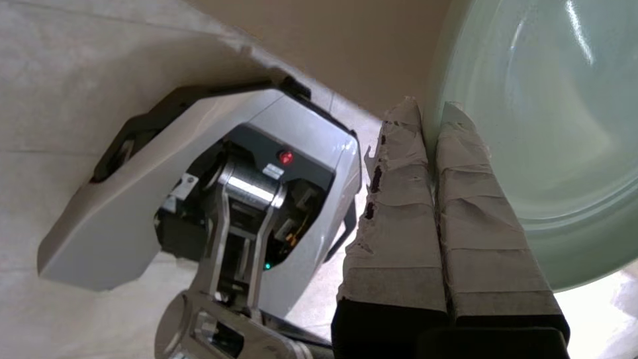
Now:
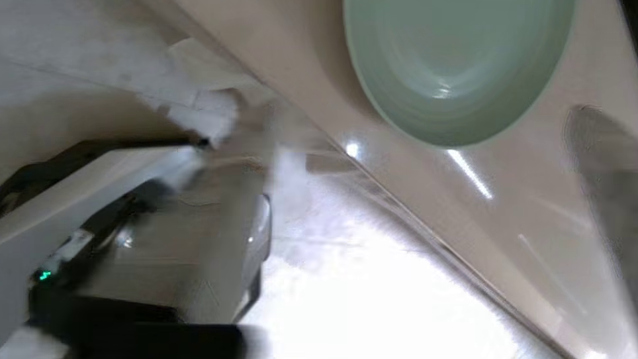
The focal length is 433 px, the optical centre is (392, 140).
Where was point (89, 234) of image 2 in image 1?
[195, 177]
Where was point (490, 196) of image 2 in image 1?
hidden
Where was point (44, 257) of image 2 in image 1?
[162, 198]
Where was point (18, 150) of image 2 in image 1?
[126, 99]
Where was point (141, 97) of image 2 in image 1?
[223, 39]
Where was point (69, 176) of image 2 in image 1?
[169, 125]
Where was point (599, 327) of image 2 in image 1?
out of view
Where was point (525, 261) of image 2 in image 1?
out of view
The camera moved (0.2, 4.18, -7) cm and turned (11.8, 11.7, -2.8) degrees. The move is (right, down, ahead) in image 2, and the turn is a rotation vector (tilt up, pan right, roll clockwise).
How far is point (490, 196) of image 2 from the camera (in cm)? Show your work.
Match in image 1: hidden, so can't triangulate
Depth by eye ≈ 37.8 cm
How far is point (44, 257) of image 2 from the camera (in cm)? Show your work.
Match in image 1: (162, 198)
Lens distortion: small
Without the rotation = (162, 198) rotated by (-11.8, -11.7, 2.8) degrees = (10, 293)
Parallax in y = 293 - 257 = 36 px
Pixels from centre = 293 - 140 = 153 px
Depth = (focal length × move down - pixels from centre × move ahead) / parallax = (433 × 4.18 - 153 × (-7)) / 36 = (1809.94 - (-1071)) / 36 = 2880.94 / 36 = 80.0 cm
